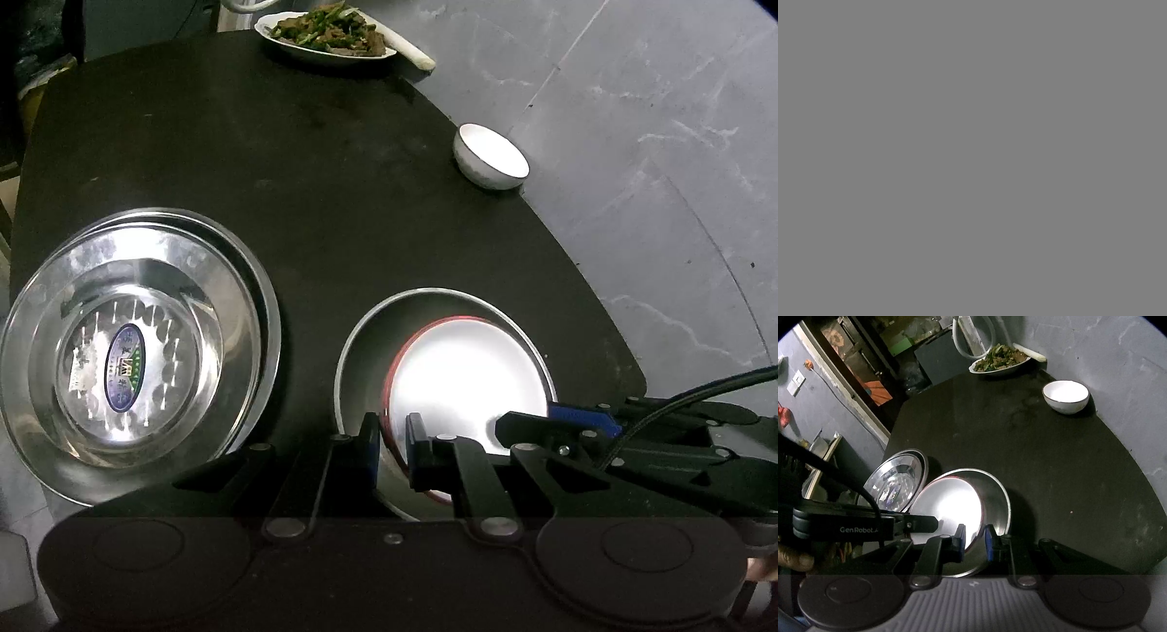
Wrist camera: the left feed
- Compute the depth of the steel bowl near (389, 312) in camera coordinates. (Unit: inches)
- About 7.3 in from the camera.
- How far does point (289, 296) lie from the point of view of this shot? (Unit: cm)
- Looks like 22.3 cm.
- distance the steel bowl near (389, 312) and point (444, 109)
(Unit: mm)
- ~367 mm
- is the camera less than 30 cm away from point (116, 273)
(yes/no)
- Yes.
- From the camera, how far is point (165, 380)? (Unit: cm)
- Estimated at 16.5 cm.
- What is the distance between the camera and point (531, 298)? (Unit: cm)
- Approximately 30.6 cm.
